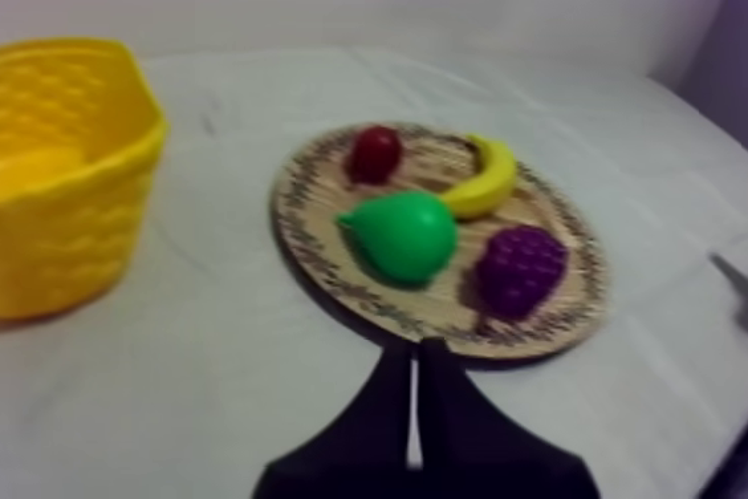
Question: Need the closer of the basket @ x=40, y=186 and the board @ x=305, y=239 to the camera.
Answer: The basket

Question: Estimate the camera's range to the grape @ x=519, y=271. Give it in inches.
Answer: 14.8 inches

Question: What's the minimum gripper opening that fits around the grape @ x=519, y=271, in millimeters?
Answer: 61 millimeters

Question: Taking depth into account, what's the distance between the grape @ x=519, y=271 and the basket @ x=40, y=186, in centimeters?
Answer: 32.1 centimeters

